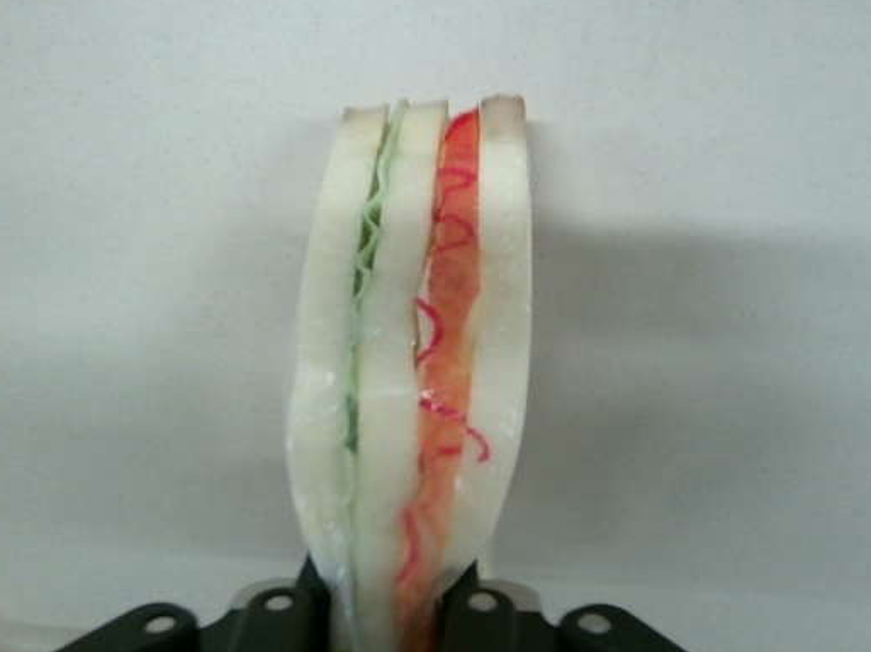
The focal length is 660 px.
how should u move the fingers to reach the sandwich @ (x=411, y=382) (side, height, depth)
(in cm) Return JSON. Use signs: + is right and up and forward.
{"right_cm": 0.5, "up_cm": 5.0, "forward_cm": -3.0}
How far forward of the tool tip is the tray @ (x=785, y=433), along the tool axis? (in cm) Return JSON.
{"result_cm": 4.8}
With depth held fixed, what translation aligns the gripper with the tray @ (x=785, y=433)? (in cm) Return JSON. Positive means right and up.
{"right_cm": 11.9, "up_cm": 1.5}
